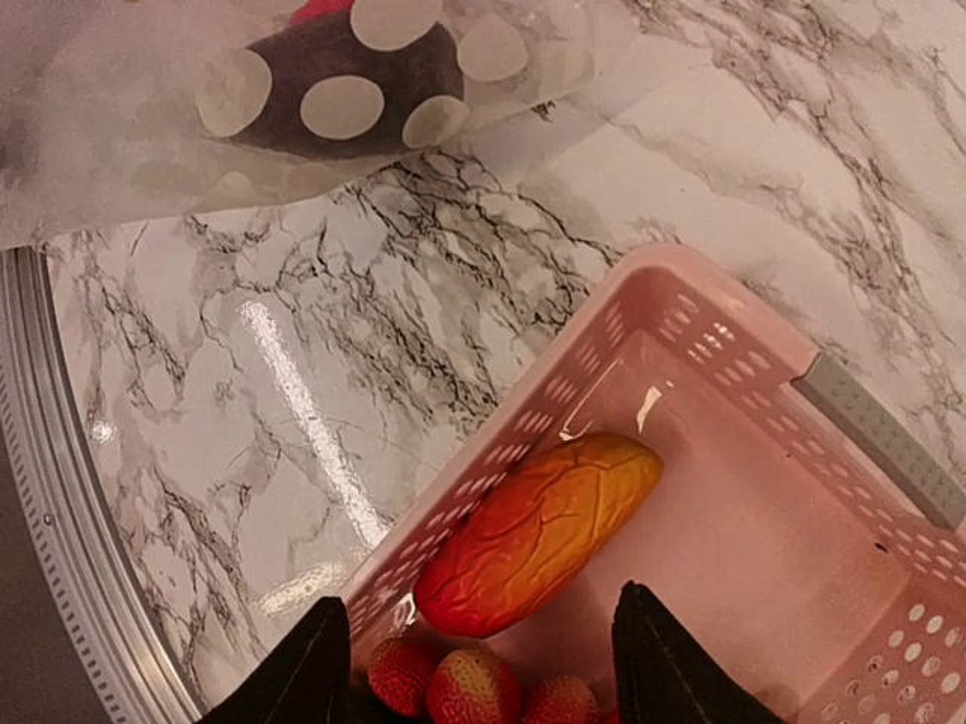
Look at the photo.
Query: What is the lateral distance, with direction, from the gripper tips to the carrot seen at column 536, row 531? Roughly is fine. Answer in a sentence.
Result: The TCP must translate sideways to align with the carrot seen at column 536, row 531, by 2 centimeters right.
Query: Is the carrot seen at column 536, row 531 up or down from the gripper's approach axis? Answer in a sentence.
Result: In the tool frame, the vertical direction toward the carrot seen at column 536, row 531 is down.
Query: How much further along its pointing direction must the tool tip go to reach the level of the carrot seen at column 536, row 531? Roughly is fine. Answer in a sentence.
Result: To be level with the carrot seen at column 536, row 531, the gripper must still advance 8 centimeters.
